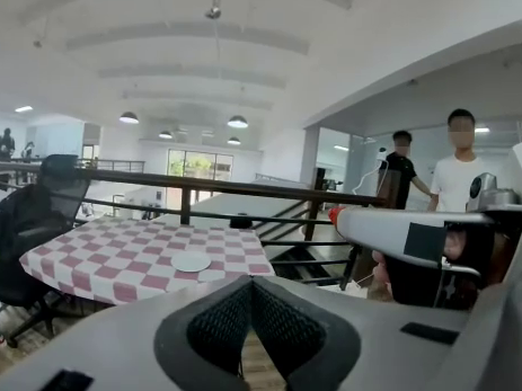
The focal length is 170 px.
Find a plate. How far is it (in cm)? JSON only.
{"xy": [192, 261], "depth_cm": 61.5}
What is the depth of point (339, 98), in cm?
203.3
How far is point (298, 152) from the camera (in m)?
3.793
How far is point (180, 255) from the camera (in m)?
0.645
